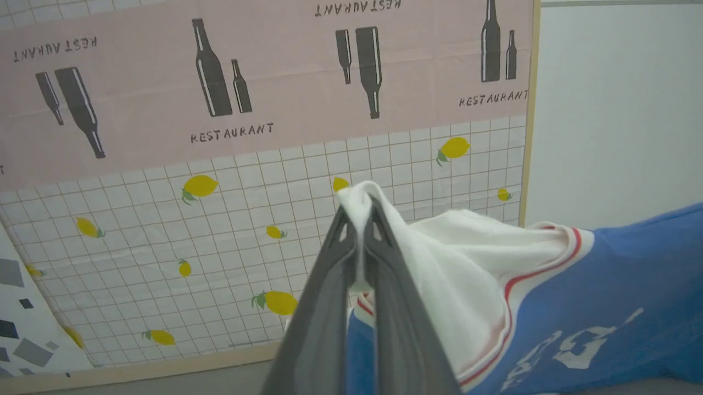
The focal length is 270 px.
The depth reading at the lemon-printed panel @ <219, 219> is 61.5 centimeters.
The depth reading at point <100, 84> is 49.7 centimeters.
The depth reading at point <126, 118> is 52.3 centimeters.
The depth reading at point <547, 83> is 81.1 centimeters.
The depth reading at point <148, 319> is 67.4 centimeters.
